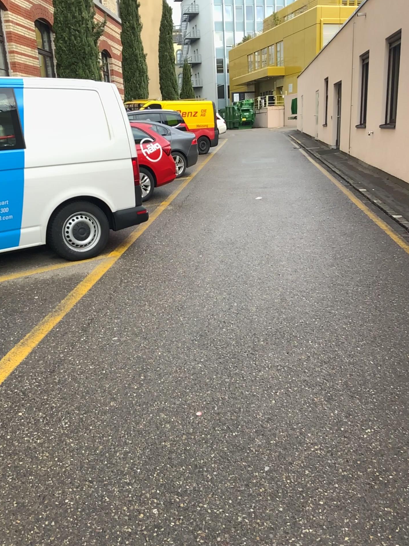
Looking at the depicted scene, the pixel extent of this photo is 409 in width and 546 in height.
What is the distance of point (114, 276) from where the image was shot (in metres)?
4.47

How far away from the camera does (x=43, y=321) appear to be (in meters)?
3.57

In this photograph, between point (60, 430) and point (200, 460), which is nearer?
point (200, 460)

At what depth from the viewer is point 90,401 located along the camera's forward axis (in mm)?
2567

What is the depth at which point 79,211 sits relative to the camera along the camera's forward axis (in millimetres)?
4838

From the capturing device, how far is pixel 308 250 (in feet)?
16.3

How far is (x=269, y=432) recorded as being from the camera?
7.52 feet

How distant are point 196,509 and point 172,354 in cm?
126

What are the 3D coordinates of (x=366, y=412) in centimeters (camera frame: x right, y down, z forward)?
(85, 73, 242)

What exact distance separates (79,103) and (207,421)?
3.75 m

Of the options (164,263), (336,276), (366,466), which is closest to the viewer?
(366,466)

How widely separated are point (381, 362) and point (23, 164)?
3649 mm

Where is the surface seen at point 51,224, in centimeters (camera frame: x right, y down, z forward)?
(-157, -50, 474)

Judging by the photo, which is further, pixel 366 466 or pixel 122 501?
pixel 366 466

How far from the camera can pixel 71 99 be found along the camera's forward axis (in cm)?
474

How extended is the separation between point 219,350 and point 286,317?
0.72 m

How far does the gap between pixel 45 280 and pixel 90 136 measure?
5.42 ft

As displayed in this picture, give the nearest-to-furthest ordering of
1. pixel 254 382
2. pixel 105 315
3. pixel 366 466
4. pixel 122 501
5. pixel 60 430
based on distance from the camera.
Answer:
pixel 122 501 < pixel 366 466 < pixel 60 430 < pixel 254 382 < pixel 105 315

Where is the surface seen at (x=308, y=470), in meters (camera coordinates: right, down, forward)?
(0.46, 0.87, 2.04)

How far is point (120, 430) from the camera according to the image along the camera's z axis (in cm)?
234

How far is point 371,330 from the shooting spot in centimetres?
332

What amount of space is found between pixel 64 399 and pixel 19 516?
776 mm

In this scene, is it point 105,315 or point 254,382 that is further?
point 105,315
